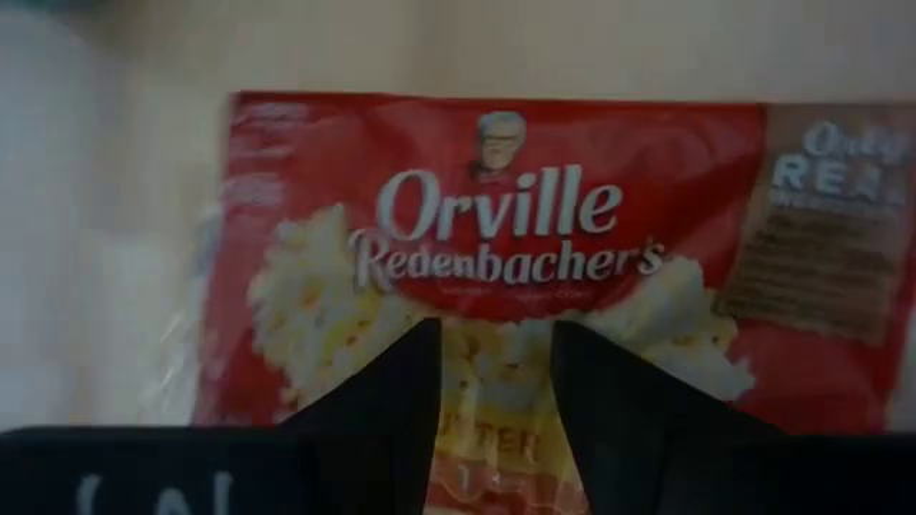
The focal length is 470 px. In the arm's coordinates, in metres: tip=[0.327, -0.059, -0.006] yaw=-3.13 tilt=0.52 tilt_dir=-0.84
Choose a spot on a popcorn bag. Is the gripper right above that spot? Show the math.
Popcorn bag: at (494, 258)
Going straight down, the gripper lands at: (504, 342)
Offset right in the picture ≈ -0.001 m
Offset up in the picture ≈ 0.019 m
Picture right, in the arm's axes = (cos(yaw), sin(yaw)) = (cos(-3.13), sin(-3.13)) = (-1.000, -0.012)
Picture up, in the arm's axes = (-sin(yaw), cos(yaw)) = (0.012, -1.000)
Move = offset right × picture right + offset up × picture up = -0.001 × (-1.000, -0.012) + 0.019 × (0.012, -1.000) = (0.001, -0.019) m
New position = tip + move = (0.327, -0.059) + (0.001, -0.019) = (0.328, -0.078) m
Distance to move = √(0.001² + (-0.019)²) = 0.019 m
Lined up (within 0.02 m)? 0.019 < 0.02, so yes
